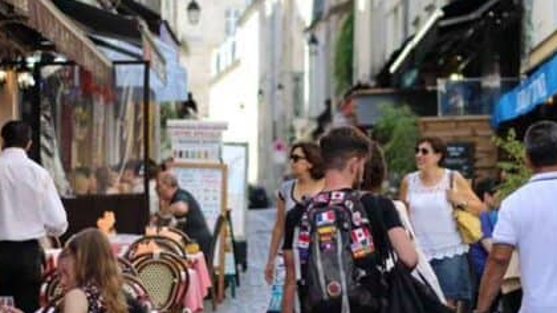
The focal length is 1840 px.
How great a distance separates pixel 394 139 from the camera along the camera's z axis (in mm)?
29927

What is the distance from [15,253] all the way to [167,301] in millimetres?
1155

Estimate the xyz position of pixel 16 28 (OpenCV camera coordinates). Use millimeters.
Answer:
(-2355, -1151, 16536)

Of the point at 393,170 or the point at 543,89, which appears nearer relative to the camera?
the point at 543,89

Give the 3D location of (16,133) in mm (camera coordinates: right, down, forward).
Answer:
(-1804, -160, 12680)

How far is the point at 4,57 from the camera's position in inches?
743

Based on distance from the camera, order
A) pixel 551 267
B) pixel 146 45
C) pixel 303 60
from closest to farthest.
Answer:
1. pixel 551 267
2. pixel 146 45
3. pixel 303 60

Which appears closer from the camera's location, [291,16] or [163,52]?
[163,52]

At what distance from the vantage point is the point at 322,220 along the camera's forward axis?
26.0 ft

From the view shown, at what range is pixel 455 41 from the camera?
104ft

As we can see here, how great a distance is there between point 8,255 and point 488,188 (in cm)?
813

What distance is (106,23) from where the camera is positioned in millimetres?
17240

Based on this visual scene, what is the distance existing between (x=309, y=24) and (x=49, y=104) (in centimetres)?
4980

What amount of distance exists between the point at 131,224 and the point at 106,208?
0.32m

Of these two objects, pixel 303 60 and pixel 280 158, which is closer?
pixel 280 158

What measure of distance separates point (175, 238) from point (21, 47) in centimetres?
245

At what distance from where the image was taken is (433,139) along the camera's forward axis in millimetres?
14030

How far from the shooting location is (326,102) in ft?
202

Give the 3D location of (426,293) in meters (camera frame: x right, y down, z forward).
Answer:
(0.64, 0.60, 8.00)

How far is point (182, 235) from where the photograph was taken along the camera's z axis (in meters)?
18.1

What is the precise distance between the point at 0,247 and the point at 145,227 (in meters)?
6.79

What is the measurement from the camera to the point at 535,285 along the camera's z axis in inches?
318

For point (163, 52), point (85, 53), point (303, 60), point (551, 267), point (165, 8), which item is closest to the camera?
point (551, 267)
